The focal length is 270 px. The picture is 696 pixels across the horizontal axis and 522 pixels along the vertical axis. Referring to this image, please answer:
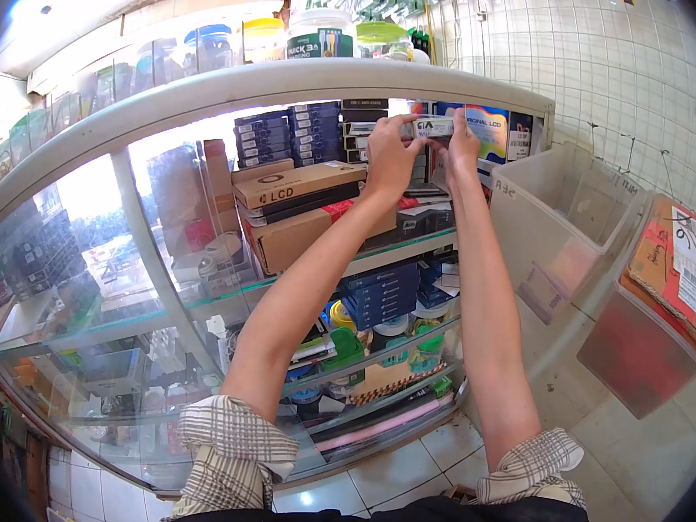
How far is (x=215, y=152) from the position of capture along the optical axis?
1.079 feet

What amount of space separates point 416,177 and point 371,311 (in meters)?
0.31

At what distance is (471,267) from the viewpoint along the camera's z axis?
281 millimetres

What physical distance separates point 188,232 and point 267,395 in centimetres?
28.2

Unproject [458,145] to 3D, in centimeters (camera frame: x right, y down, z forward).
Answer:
(14.7, -15.3, 31.2)

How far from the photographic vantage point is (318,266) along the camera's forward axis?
0.854 ft

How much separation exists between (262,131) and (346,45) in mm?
234

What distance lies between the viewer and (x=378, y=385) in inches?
30.39

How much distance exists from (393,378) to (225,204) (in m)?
0.71

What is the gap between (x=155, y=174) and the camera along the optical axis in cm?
30.5

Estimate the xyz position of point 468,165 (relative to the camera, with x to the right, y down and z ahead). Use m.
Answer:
(0.152, -0.120, 0.297)

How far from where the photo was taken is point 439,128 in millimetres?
336

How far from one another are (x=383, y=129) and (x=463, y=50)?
484mm

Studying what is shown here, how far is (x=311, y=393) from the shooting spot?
0.59 meters

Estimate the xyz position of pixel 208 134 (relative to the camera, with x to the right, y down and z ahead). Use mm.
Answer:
(-215, -190, 334)

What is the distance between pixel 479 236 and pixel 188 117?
0.32 meters

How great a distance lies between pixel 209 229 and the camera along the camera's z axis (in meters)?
0.37

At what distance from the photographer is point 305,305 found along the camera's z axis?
9.82 inches
